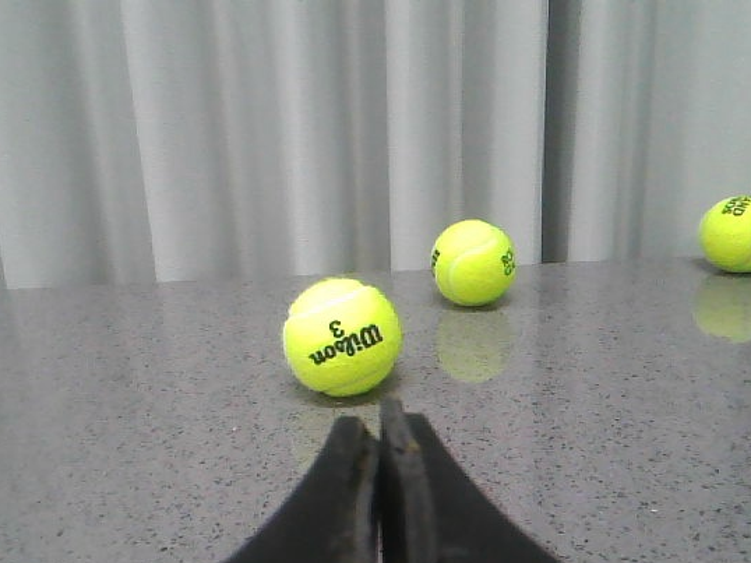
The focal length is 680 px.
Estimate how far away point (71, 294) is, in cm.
65.1
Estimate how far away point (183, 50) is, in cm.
61.8
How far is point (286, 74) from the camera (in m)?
0.612
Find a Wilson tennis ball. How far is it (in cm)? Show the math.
Pixel: (743, 234)
Edge pixels: (743, 196), (743, 271)
Span in pixels = 271 − 196 = 75 px
Physical span ≈ 6.4 cm
Depth = focal length × physical span / span in pixels = 680 × 6.4 / 75 = 58.0 cm
